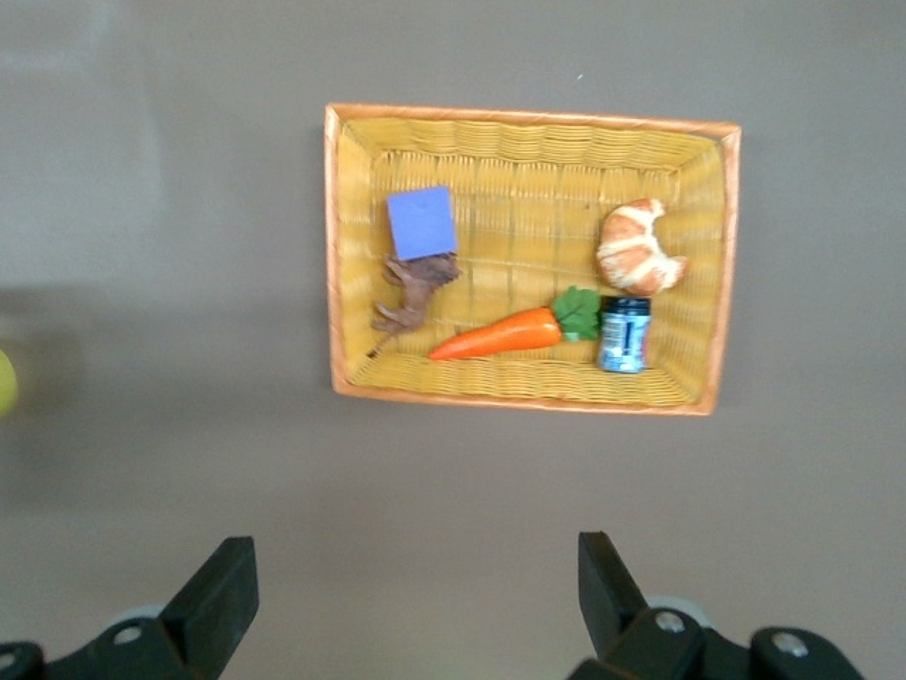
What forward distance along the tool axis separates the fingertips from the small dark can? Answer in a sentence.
The fingertips would draw level with the small dark can after a forward move of 402 millimetres.
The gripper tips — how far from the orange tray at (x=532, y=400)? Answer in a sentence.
From the end effector fingertips to the orange tray it is 407 millimetres.
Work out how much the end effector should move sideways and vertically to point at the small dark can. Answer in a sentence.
Lining the jaws up with the small dark can requires a translation of 186 millimetres right and 21 millimetres up.
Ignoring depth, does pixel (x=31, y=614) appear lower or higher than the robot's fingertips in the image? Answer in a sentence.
Pixel (x=31, y=614) is lower in the image.
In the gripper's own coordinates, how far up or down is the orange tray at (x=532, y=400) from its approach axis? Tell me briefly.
Shift 45 millimetres down.
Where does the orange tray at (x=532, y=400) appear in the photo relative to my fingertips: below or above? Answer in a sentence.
In the photo, the orange tray at (x=532, y=400) is above the fingertips.
